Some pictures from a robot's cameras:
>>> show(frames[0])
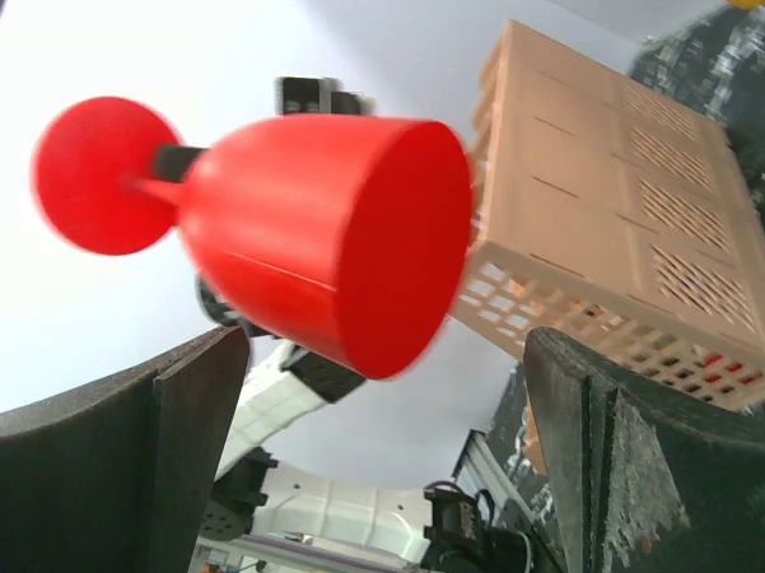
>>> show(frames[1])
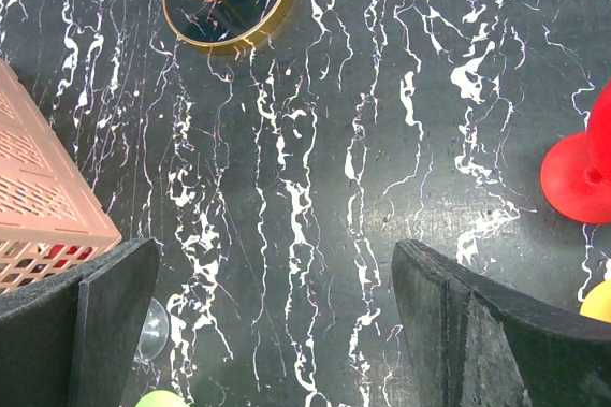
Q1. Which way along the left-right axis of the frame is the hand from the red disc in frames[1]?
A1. left

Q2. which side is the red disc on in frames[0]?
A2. left

